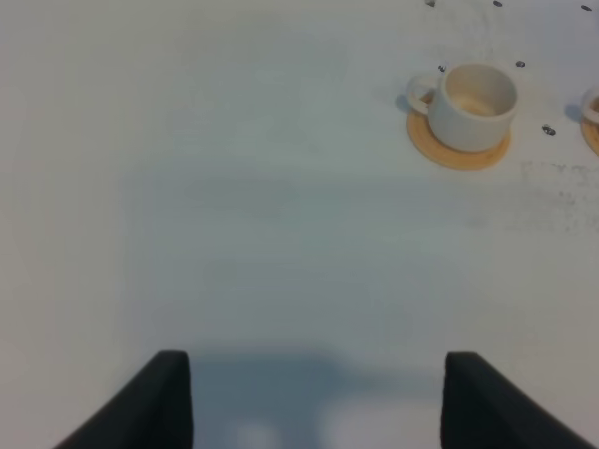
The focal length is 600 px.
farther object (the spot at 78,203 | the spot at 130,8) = The spot at 130,8.
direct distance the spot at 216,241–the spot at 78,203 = 9 cm.
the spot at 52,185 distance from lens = 39 cm.
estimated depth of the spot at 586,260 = 38 cm.
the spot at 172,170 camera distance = 40 cm.
